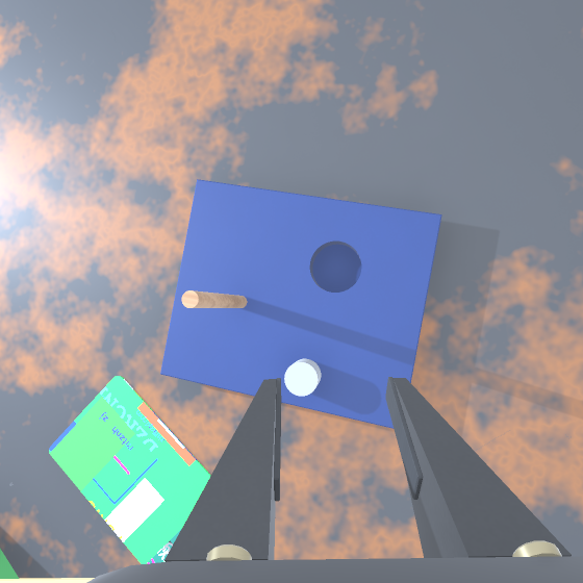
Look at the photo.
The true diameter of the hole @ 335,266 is 0.022 m.
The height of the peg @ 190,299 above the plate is 0.055 m.
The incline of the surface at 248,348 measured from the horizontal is 0°.
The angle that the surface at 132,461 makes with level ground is 0°.
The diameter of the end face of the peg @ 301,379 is 0.013 m.
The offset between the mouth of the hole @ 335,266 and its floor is 0.010 m.
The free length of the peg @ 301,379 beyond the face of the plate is 0.012 m.
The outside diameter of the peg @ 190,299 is 0.006 m.
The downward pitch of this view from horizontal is 80°.
